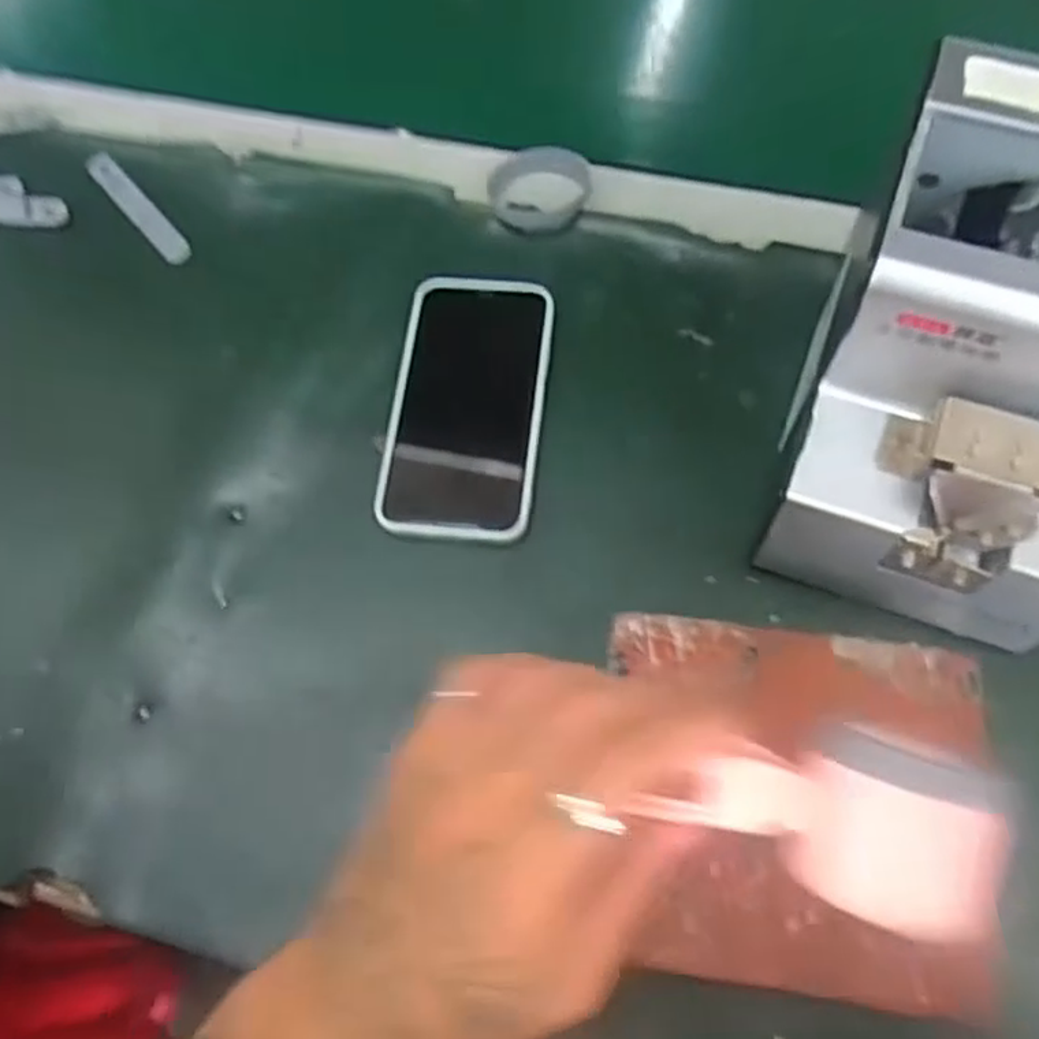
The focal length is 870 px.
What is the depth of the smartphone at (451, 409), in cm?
44.6
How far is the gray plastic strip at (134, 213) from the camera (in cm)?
51.4
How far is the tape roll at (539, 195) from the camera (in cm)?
48.9
